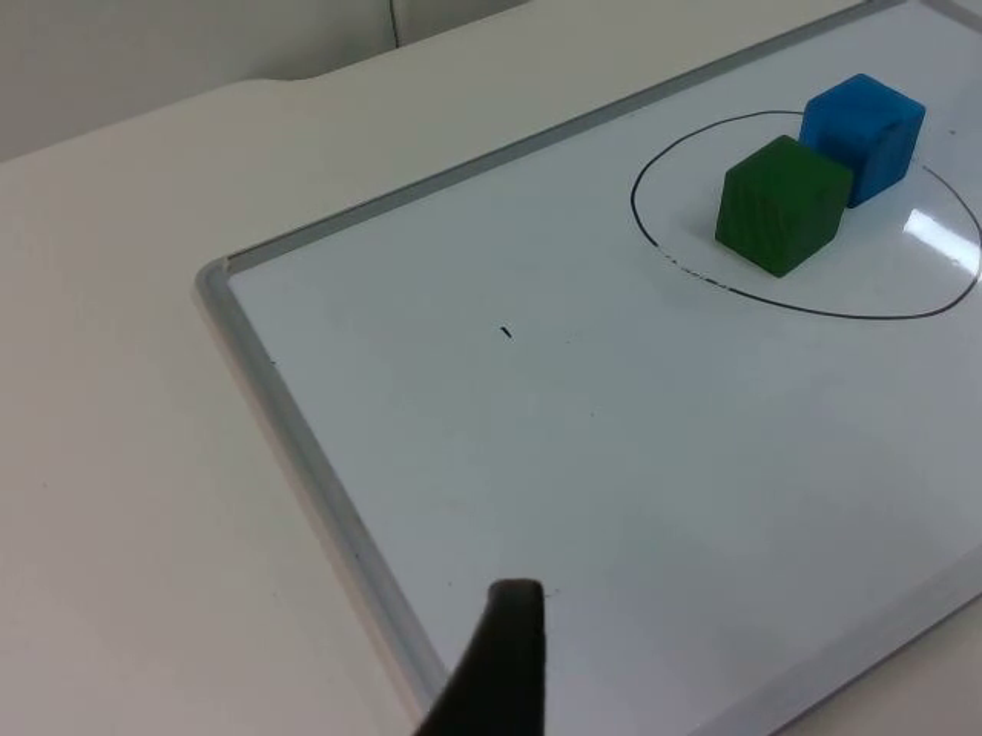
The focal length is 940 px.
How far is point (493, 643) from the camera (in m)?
0.099
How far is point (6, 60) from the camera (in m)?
0.637
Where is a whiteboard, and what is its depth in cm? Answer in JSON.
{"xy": [614, 462], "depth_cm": 46.5}
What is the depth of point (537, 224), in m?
0.589
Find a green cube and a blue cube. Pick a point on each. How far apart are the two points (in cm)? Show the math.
Green cube: at (783, 204), depth ≈ 51.0 cm
Blue cube: at (863, 137), depth ≈ 54.3 cm
Gap across the image ≈ 7.1 cm
Depth gap = 54.3 - 51.0 = 3.3 cm
Distance = √(gap across the image² + depth gap²) = √(7.1² + 3.3²) = 7.8 cm
